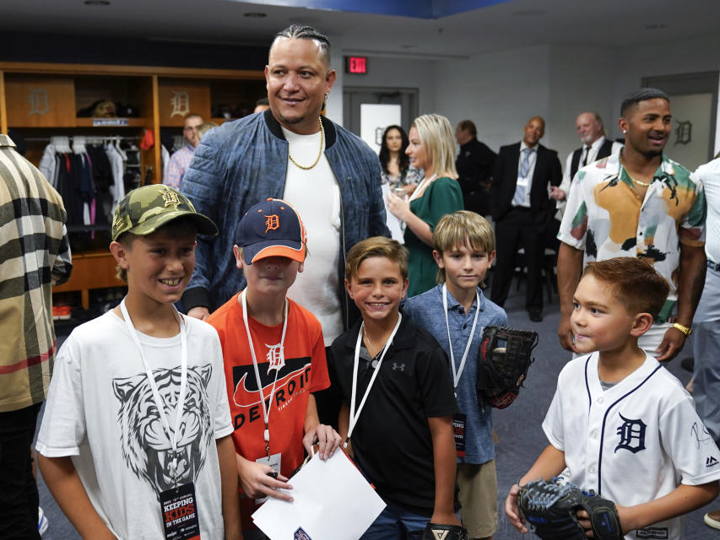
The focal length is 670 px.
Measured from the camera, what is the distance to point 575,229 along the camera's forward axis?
8.74ft

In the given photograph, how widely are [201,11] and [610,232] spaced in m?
4.34

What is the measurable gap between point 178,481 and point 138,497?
0.29ft

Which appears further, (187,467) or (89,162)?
(89,162)

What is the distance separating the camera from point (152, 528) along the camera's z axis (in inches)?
52.7

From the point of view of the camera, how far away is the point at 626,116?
2.54 meters

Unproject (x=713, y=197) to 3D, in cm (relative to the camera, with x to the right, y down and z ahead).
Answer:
(166, -34, 317)

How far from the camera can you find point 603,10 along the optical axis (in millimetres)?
6167

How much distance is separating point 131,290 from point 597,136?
19.3 feet

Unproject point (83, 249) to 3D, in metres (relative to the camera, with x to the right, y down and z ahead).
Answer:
(-2.74, -0.21, 6.54)

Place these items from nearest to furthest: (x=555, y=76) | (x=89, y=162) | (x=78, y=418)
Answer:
(x=78, y=418)
(x=89, y=162)
(x=555, y=76)

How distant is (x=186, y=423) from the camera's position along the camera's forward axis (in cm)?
141

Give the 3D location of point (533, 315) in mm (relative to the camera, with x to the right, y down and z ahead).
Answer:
(1604, 425, 6186)

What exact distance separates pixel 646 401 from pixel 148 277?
1118 mm

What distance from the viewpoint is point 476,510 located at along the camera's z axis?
2109mm

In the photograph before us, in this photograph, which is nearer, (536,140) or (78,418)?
(78,418)

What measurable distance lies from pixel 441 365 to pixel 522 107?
7.46 metres

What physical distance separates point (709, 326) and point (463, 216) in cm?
171

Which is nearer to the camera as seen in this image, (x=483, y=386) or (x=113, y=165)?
(x=483, y=386)

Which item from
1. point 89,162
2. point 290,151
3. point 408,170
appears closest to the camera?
point 290,151

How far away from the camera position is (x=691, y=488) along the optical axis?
143cm

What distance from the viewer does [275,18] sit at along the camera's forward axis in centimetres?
610

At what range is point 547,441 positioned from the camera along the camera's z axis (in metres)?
3.55
